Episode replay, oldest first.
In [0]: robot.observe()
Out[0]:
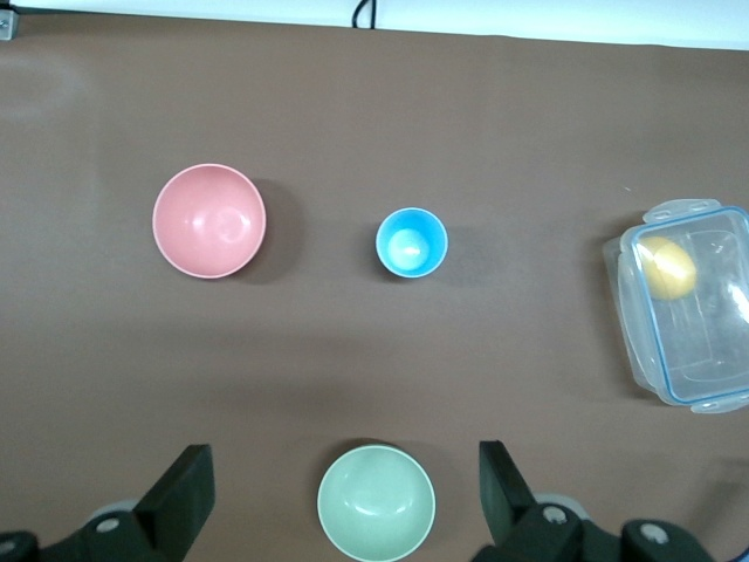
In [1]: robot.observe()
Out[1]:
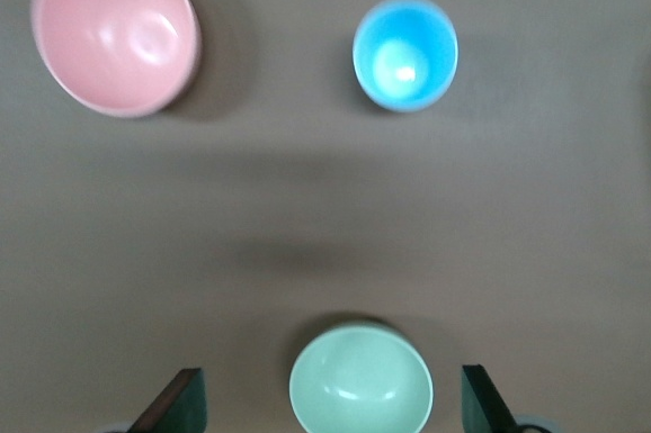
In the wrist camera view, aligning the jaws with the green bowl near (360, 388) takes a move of 1.1 cm to the right and 15.5 cm down.
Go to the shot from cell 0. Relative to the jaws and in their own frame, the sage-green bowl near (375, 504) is 1.1 cm to the right, 25.8 cm down and 36.5 cm forward.
